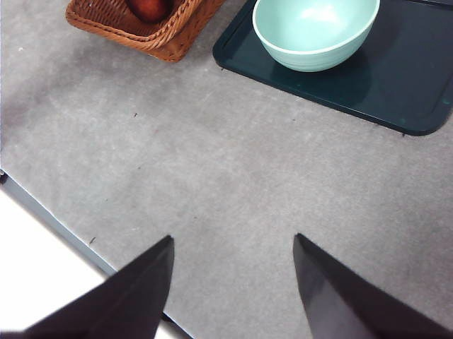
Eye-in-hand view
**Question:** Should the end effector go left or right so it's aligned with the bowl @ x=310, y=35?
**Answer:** right

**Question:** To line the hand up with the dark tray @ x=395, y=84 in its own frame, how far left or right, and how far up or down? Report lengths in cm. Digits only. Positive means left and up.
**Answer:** (-16.0, 3.5)

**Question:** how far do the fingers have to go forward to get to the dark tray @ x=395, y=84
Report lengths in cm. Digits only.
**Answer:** 22.1

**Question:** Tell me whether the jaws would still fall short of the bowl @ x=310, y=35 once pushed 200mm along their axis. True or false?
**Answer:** true

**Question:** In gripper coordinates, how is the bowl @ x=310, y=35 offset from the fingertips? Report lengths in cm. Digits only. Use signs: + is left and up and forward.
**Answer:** (-8.9, 8.2, 29.3)

